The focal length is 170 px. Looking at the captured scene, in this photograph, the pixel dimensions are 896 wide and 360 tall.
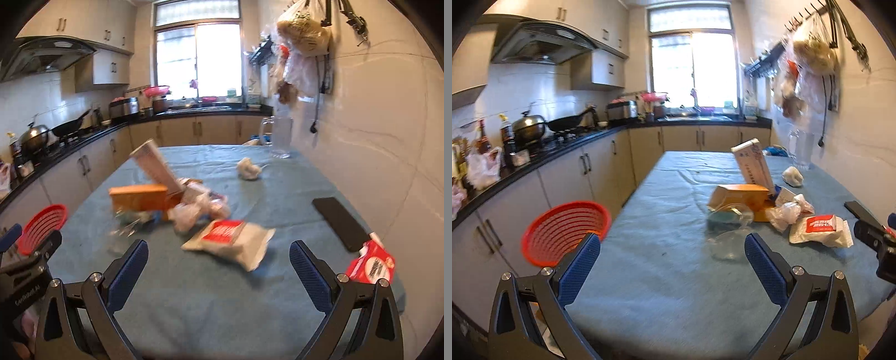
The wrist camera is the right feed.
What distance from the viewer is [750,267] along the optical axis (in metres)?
0.199

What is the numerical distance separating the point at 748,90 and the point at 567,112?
2017mm

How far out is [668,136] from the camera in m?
1.612

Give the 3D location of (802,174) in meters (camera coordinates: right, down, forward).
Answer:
(0.479, -0.038, 0.498)

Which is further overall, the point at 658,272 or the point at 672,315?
the point at 658,272

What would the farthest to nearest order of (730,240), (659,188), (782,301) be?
(659,188), (730,240), (782,301)

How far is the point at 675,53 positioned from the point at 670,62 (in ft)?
0.508

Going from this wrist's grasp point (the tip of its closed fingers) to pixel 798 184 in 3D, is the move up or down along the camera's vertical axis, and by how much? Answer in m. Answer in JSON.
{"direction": "up", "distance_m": 0.035}

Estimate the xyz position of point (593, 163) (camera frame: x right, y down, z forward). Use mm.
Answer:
(-566, -147, 1114)

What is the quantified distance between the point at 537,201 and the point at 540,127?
499mm

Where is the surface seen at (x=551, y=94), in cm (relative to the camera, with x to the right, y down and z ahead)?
(-110.2, -81.7, 108.5)

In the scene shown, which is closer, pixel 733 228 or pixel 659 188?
pixel 733 228

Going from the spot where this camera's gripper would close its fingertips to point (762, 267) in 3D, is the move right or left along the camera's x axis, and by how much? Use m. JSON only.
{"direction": "right", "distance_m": 0.050}

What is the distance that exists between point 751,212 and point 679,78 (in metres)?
2.164

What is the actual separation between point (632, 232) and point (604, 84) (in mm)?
1812

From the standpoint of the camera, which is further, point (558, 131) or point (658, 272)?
point (558, 131)

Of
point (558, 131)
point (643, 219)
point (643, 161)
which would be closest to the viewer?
point (643, 219)

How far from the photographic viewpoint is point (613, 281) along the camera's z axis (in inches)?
7.41

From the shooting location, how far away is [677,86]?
193.8cm

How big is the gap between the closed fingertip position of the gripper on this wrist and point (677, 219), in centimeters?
18.5

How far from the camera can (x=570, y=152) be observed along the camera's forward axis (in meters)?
0.867

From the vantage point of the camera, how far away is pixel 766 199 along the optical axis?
30.2 cm

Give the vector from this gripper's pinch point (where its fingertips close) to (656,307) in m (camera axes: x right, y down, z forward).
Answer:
(-0.018, 0.105, 0.026)

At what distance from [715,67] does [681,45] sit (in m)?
0.546

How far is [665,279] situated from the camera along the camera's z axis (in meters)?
0.194

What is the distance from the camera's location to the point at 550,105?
1120mm

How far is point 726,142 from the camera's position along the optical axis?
1.536m
